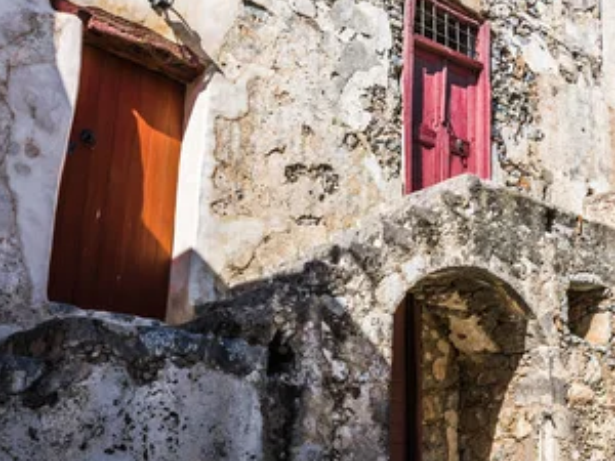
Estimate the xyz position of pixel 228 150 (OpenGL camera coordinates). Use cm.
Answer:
(-58, 59, -620)

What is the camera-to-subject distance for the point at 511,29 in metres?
8.56

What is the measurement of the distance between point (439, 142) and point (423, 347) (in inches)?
81.8

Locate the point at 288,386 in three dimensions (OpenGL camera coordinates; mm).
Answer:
(-103, -856, -4408)

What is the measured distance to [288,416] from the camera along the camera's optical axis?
4374 mm

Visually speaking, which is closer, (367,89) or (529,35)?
(367,89)

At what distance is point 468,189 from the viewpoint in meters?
5.56

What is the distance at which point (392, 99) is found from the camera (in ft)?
24.0

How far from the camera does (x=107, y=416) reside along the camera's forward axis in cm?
394

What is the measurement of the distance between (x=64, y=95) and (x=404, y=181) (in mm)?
2953

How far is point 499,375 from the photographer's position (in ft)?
19.8

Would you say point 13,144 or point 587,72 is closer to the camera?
point 13,144

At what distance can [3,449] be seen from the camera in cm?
375

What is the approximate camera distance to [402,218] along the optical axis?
5.19 metres

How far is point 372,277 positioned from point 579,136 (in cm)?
490

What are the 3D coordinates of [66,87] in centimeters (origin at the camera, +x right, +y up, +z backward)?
(-158, 95, -566)

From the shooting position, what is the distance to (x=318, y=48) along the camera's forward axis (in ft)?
22.7

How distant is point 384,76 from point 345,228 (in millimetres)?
1582

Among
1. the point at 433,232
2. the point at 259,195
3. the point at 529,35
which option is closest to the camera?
the point at 433,232

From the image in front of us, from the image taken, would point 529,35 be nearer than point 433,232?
No

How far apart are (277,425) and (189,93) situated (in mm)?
3025

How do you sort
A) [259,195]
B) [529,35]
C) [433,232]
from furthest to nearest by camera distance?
[529,35] → [259,195] → [433,232]

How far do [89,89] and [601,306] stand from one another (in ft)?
14.1
